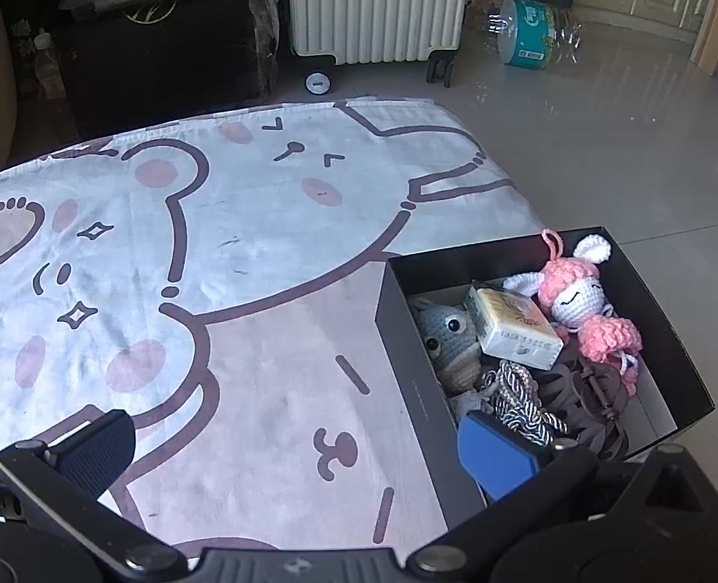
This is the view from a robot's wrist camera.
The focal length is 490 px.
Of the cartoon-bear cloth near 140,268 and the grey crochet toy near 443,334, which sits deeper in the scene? cartoon-bear cloth
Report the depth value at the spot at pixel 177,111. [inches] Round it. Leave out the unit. 31
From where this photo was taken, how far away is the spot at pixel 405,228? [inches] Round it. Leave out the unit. 18
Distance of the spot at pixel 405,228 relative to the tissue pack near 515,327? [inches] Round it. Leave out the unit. 7
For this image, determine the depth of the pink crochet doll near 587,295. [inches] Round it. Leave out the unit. 14
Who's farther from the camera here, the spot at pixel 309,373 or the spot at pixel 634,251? spot at pixel 634,251
